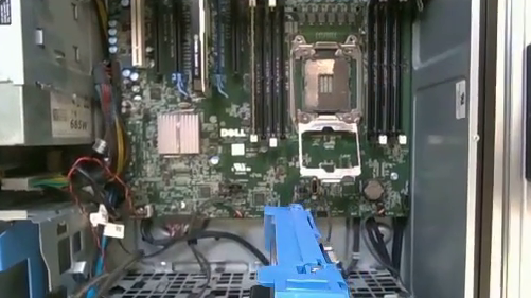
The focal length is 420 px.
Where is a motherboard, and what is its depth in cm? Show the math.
Pixel: (261, 62)
Endpoints: (117, 75), (409, 73)
Span in the image = sqrt((409 - 117)^2 + (75 - 73)^2) = 292 px
Real span: about 31.6 cm
Depth = focal length * real span / span in the image = 420 * 31.6 / 292 = 45.5 cm
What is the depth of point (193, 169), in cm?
46.3
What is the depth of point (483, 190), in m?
0.315
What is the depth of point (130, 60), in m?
0.450
